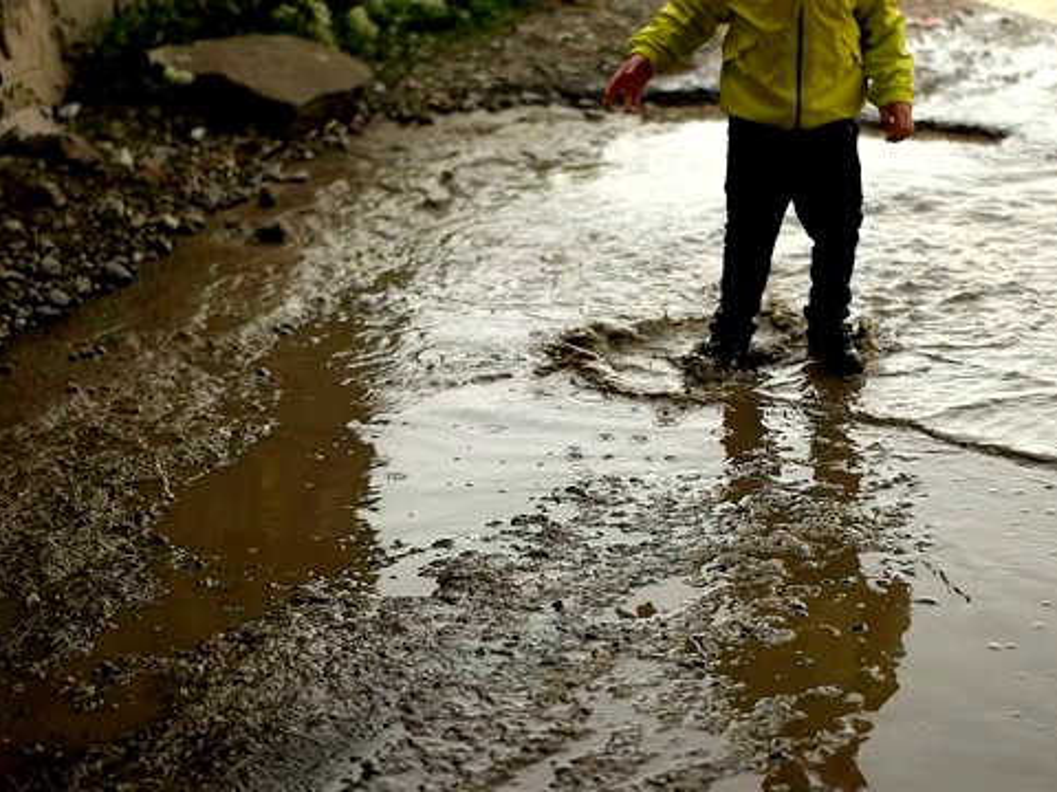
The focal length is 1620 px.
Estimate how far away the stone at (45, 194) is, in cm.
561.7
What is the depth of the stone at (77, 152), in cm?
592.2
